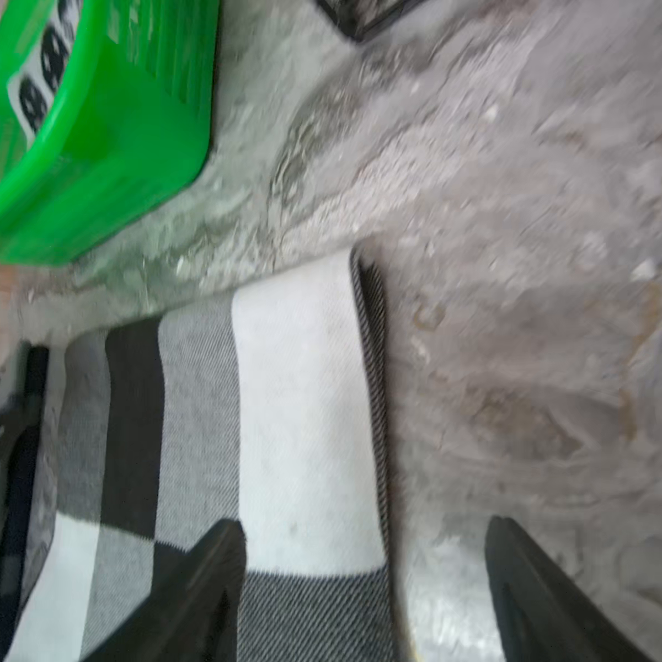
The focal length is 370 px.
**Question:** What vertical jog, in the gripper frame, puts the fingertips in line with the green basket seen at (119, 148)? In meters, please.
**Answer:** up: 0.078

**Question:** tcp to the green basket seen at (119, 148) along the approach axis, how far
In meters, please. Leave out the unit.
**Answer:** 0.201

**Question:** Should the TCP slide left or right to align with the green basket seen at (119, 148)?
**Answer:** left

